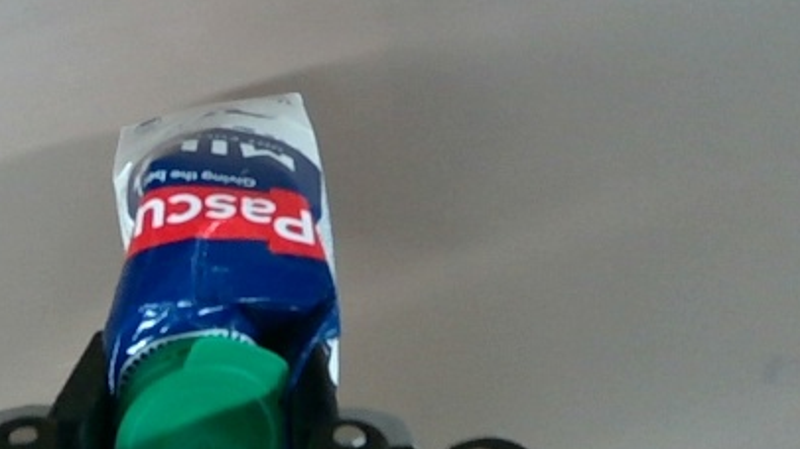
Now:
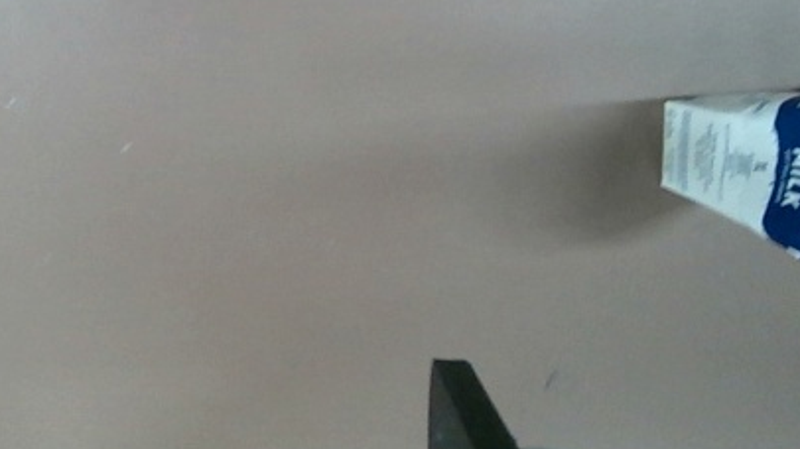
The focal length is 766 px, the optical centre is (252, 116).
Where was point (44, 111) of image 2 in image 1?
[16, 161]
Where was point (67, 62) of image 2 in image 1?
[35, 82]
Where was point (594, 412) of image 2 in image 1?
out of view
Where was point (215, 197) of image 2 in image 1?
hidden
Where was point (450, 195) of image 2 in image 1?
[603, 157]
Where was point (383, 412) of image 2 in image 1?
out of view
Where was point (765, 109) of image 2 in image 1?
out of view
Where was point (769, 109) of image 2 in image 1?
out of view
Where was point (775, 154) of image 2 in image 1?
out of view
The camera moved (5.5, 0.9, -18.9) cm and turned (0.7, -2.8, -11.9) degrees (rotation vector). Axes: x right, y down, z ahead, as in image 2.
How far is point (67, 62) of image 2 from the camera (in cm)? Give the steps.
Match in image 1: (35, 82)
Lens distortion: small
Corrected for the turn = (35, 82) rotated by (-0.7, 2.8, 11.9) degrees = (85, 52)
Parallax in x = 85 - 67 = 18 px
Pixels from centre = 85 - 252 = -167 px
Depth = (focal length × move right - pixels from centre × move ahead) / parallax = (766 × 5.5 - (-167) × (-18.9)) / 18 = (4213 - 3156.3) / 18 = 1056.7 / 18 = 58.7 cm
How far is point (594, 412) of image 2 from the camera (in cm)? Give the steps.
Match in image 1: out of view, so can't triangulate
Depth by eye ≈ 65.7 cm
